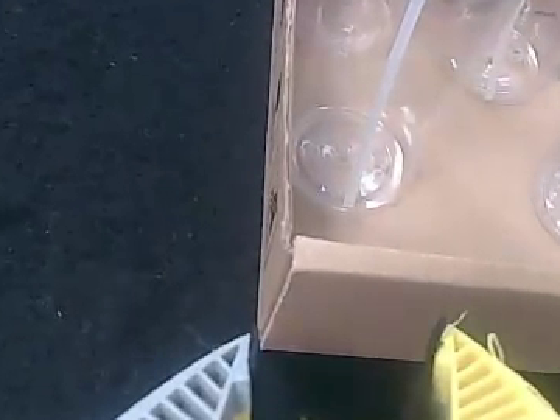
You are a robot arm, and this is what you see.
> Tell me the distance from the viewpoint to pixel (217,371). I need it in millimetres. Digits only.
119
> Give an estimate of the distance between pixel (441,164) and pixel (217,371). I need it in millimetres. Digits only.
125
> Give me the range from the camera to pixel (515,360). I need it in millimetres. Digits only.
166
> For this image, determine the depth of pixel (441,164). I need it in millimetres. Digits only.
220
